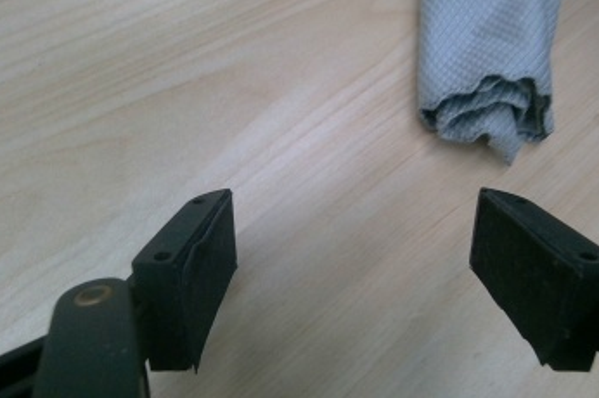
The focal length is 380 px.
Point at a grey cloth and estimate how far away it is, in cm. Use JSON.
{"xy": [489, 21], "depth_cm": 14.8}
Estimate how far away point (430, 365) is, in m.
0.125
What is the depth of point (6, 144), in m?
0.120
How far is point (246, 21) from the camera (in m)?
0.151
